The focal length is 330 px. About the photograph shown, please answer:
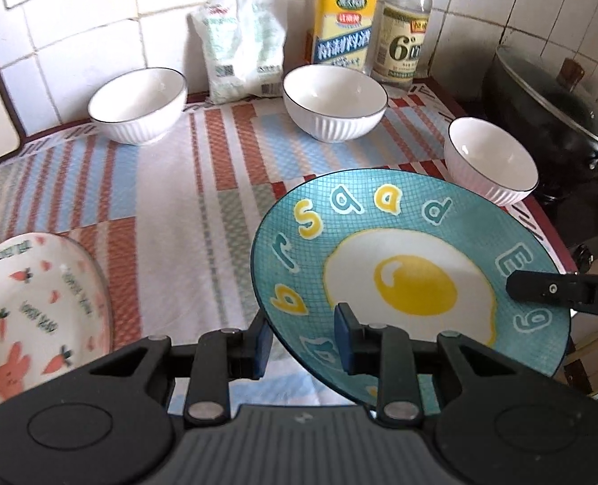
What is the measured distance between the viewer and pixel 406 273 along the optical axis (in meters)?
0.199

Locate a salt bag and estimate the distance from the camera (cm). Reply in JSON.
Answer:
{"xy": [244, 46], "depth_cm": 35.4}

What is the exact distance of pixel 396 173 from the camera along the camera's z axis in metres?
0.244

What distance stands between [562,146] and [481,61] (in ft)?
0.860

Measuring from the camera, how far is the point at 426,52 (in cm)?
46.0

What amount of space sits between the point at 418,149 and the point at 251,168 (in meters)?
0.206

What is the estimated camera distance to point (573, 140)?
313mm

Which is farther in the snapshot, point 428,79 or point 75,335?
point 428,79

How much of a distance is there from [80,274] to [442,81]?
24.13 inches

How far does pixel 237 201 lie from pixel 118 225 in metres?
0.122

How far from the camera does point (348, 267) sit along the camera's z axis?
0.651 ft

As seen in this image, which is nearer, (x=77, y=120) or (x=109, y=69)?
(x=109, y=69)

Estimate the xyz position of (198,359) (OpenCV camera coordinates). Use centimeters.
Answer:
(-2.6, 3.1, 8.2)

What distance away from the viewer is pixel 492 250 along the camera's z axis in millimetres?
202

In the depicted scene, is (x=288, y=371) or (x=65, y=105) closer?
(x=288, y=371)

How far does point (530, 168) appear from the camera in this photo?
30.9cm

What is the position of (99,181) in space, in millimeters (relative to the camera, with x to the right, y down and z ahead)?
(-222, -66, 320)

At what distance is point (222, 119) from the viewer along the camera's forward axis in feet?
1.256
